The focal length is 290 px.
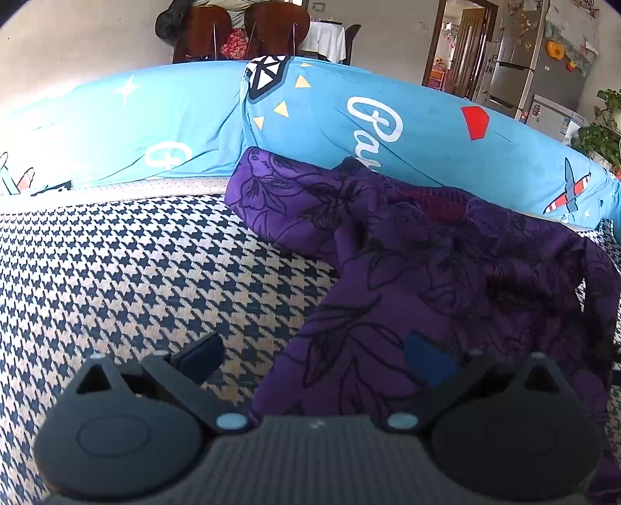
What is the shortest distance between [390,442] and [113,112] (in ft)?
1.565

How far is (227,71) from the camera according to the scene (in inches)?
12.11

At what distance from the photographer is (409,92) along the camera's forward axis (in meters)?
0.347

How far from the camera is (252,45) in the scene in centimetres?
121.7

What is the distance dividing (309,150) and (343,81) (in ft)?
0.364

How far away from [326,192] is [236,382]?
188mm

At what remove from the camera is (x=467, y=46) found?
286.4 cm

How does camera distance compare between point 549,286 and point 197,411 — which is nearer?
point 197,411

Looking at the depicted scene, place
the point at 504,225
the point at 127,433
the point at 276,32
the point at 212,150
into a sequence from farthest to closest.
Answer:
the point at 276,32, the point at 212,150, the point at 504,225, the point at 127,433

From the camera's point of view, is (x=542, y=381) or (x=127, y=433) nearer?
(x=127, y=433)

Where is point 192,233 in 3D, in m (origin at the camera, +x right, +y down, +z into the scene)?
(-0.137, -0.039, 0.297)

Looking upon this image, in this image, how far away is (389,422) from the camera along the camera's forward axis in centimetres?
6.1

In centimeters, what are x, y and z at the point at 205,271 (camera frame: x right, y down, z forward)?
(-10.6, 0.3, 26.4)

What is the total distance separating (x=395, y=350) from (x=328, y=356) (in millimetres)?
39

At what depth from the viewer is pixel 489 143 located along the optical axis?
382 millimetres

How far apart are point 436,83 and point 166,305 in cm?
495.6

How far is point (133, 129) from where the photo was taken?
0.318 m

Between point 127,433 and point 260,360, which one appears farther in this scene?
point 260,360

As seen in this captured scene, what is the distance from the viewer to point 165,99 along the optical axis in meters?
0.308

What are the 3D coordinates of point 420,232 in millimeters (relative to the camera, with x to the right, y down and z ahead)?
(81, -28, 215)

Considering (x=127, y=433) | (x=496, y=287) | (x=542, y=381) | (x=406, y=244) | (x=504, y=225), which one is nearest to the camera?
(x=127, y=433)

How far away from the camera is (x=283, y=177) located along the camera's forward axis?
284 millimetres

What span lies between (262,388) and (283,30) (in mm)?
1649
